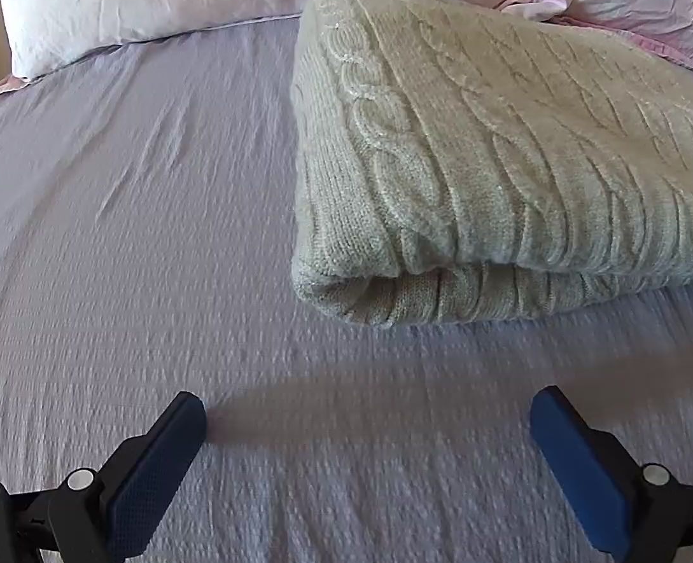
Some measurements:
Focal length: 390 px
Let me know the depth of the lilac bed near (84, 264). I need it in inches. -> Maybe 5.9 in.
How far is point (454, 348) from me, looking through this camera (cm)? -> Roughly 12.1 cm.
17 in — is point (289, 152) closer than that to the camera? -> yes
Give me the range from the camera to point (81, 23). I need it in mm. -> Roughly 235 mm.
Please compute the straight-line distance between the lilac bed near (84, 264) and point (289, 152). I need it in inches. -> Around 4.3 in.
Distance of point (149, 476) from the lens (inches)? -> The depth is 3.0 in.
